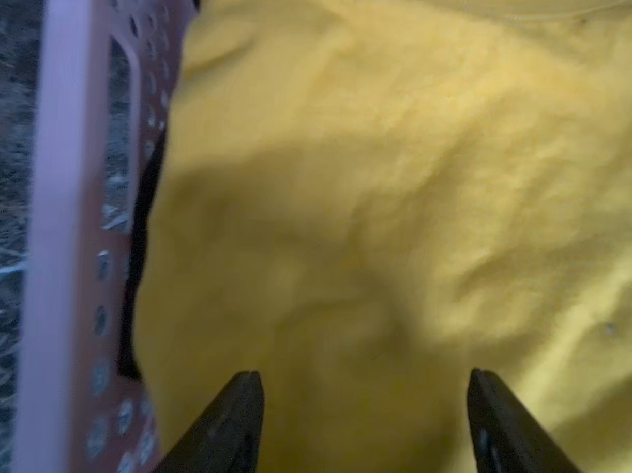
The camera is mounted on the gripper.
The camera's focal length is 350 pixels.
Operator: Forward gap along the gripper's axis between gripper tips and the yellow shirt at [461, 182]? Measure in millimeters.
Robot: Close to 49 mm.
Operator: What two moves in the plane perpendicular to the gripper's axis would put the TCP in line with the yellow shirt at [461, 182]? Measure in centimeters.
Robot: Move 3 cm to the right and 4 cm up.
